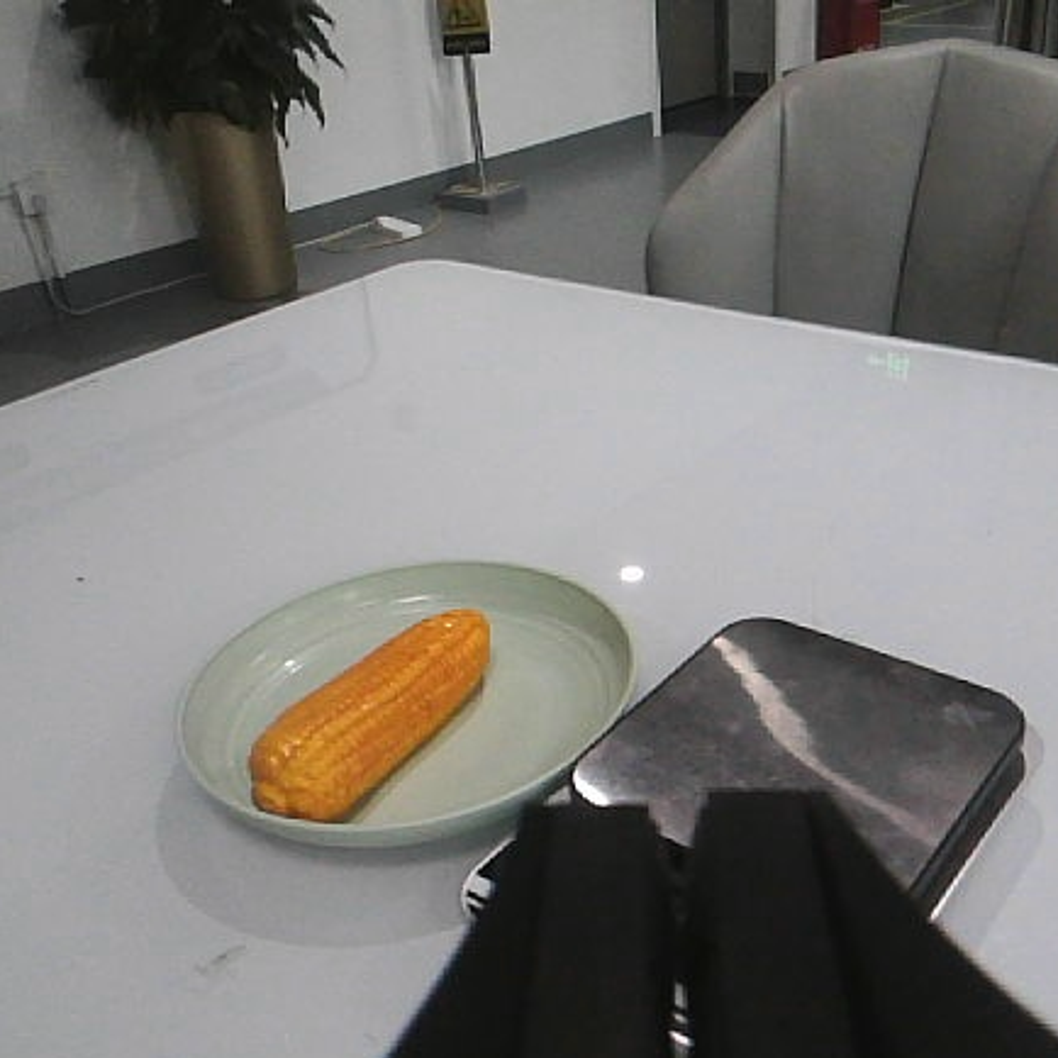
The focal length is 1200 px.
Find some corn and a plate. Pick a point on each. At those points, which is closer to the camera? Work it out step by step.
Corn: pixel (344, 737), depth ≈ 47.2 cm
Plate: pixel (561, 669), depth ≈ 56.2 cm
Comparison: 47.2 < 56.2
Closer: corn
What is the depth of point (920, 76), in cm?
118.3
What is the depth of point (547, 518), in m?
0.715
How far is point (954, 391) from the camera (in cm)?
85.3
